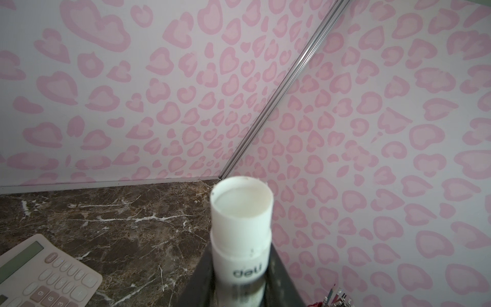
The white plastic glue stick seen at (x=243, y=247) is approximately 2.2 centimetres in width.
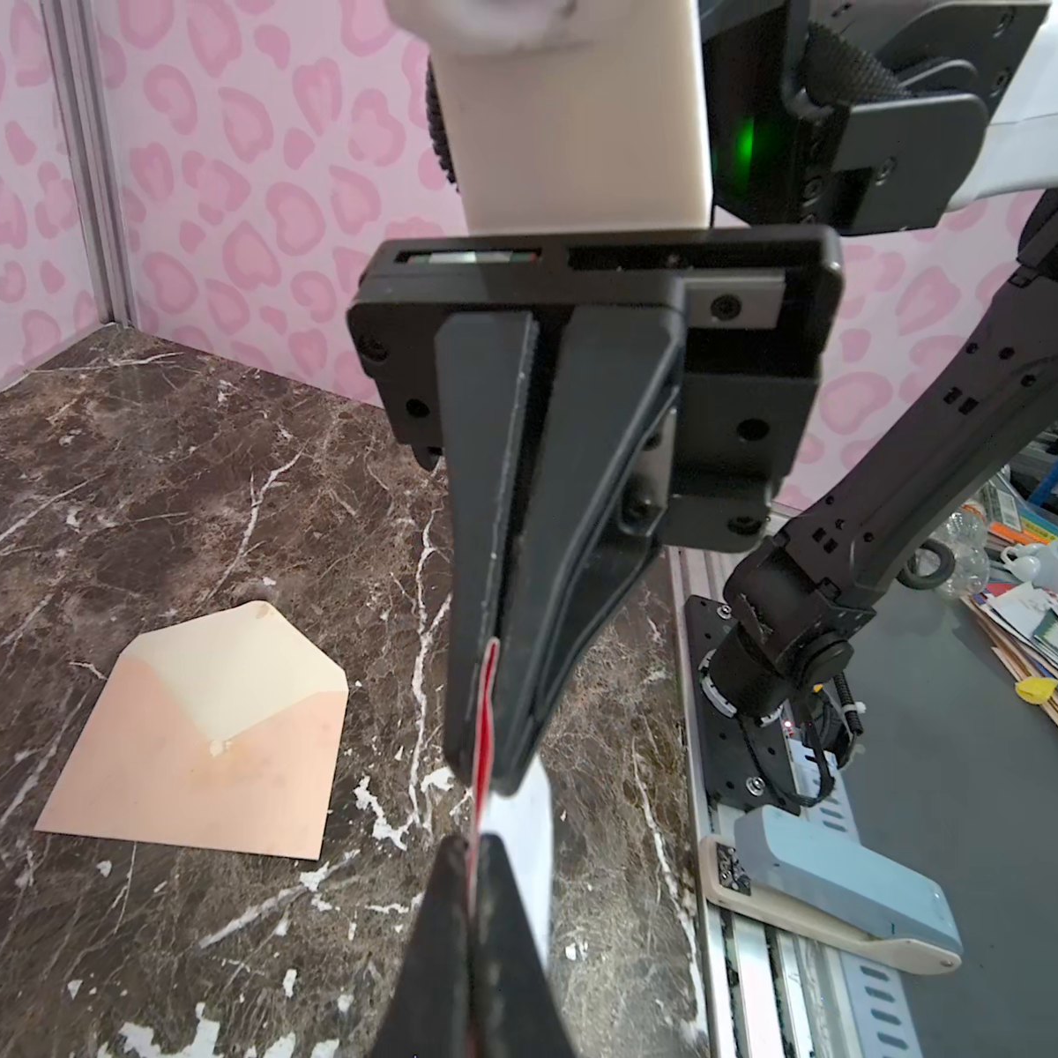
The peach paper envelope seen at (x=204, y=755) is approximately 16.0 centimetres in width.
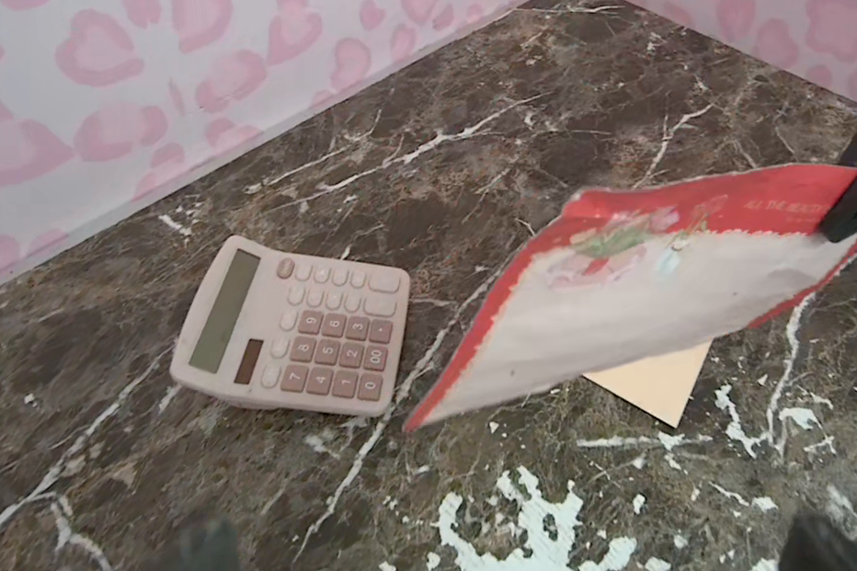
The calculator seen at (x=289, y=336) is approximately 14.8 centimetres in width.
